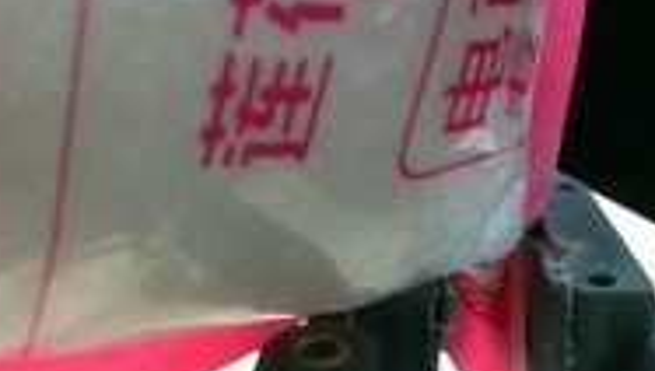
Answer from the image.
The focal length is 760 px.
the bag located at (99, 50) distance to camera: 5.7 cm
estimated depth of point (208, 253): 7.1 cm
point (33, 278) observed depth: 6.6 cm
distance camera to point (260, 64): 6.3 cm
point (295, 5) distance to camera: 6.1 cm
